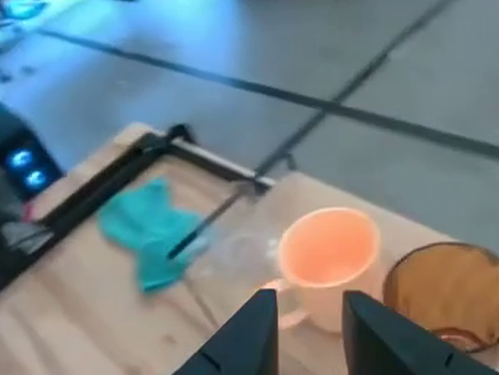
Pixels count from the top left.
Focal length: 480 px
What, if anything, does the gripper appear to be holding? It doesn't appear to be holding anything, though its fingers are close to the mug's handle.
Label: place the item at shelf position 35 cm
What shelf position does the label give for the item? 35 cm
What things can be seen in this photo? A pinkish-orange mug, a brown round item, a teal cloth-like item, a clear item, a wooden surface and dark gripper fingers
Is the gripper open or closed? The gripper is open, with a gap between its fingers.
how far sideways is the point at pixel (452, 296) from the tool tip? Estimate: 11.7cm to the right.
